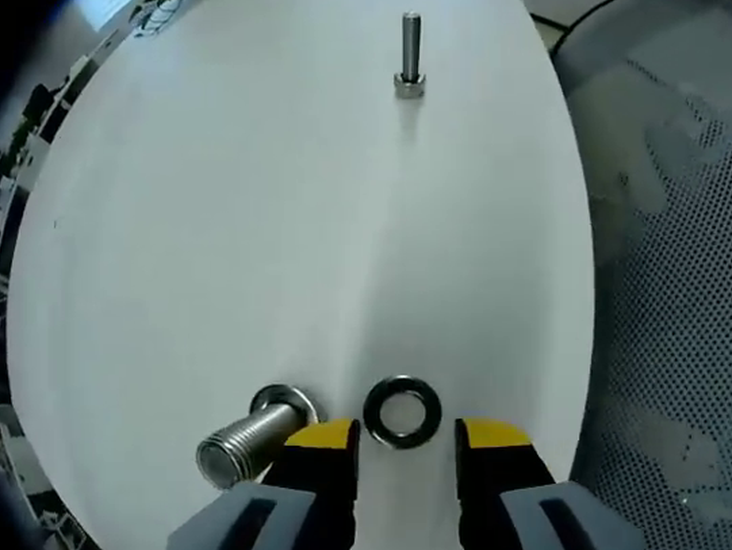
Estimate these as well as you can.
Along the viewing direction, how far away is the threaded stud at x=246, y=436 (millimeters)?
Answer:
Approximately 80 mm.
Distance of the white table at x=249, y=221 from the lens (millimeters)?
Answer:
It's roughly 157 mm from the lens.
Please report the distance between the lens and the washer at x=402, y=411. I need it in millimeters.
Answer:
Maybe 125 mm.
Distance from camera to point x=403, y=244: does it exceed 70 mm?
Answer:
Yes
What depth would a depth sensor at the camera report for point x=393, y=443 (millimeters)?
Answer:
Depth: 121 mm.
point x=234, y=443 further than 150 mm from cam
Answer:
No
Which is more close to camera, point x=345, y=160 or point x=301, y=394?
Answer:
Point x=301, y=394 is closer.
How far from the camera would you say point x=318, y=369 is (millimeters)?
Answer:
That's 135 mm.
